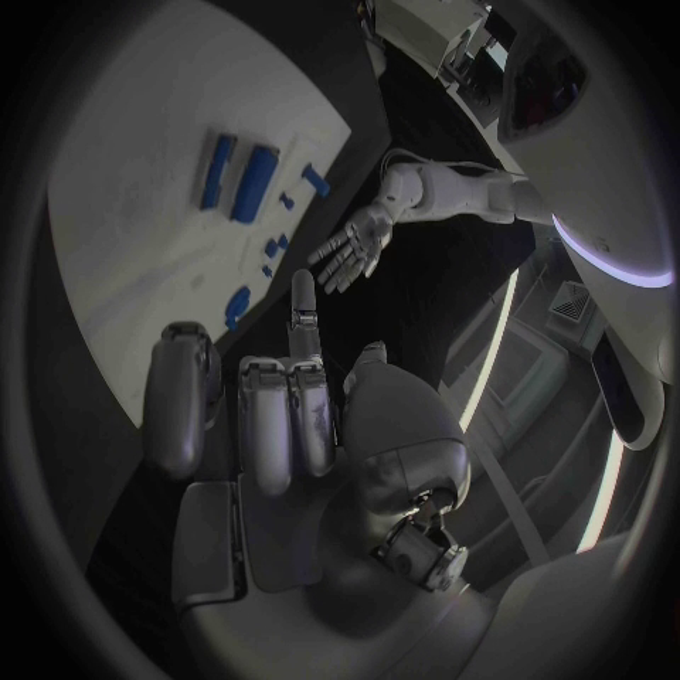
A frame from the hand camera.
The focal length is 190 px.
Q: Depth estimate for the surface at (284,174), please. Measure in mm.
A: Close to 221 millimeters.
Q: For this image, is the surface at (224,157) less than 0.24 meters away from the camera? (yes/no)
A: yes
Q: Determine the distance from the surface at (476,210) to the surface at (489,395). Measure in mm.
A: Looks like 2321 millimeters.
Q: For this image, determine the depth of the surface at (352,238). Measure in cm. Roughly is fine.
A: About 40 centimeters.
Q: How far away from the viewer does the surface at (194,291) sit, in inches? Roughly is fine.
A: It's roughly 8 inches from the lens.
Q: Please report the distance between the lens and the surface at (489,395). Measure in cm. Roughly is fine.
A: The surface at (489,395) sits about 190 centimeters away.
